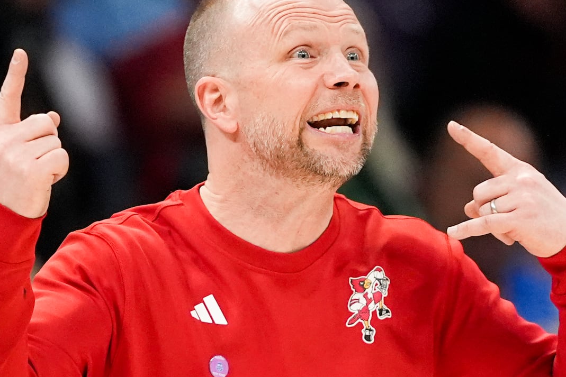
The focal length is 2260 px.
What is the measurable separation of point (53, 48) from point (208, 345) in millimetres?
5558

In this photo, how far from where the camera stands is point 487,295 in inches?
232

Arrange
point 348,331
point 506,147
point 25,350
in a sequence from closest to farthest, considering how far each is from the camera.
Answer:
1. point 25,350
2. point 348,331
3. point 506,147

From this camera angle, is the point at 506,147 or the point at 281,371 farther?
the point at 506,147

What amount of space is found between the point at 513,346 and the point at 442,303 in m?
0.22

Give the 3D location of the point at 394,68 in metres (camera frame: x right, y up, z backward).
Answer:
(0.59, 0.64, -12.00)

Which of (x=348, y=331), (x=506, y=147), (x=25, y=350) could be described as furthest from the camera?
(x=506, y=147)

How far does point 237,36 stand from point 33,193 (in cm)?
142

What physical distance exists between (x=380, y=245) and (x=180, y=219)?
55 centimetres

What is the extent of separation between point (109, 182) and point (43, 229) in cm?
104

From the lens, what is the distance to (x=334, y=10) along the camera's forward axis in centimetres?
589

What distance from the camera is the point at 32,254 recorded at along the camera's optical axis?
4597 mm

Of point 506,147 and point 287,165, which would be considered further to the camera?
point 506,147

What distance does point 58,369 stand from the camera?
4.95m

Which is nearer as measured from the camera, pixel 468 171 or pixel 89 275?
pixel 89 275

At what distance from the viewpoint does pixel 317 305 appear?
18.4 ft

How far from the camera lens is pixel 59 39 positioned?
10993mm

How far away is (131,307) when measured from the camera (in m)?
5.31

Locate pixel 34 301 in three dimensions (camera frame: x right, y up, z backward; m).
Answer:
(-0.53, -0.24, -4.85)

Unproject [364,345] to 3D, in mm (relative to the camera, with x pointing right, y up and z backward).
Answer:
(201, -389, -5613)

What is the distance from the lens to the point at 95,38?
11.6 meters

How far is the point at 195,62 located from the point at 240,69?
1.19 feet

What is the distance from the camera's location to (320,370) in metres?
5.47
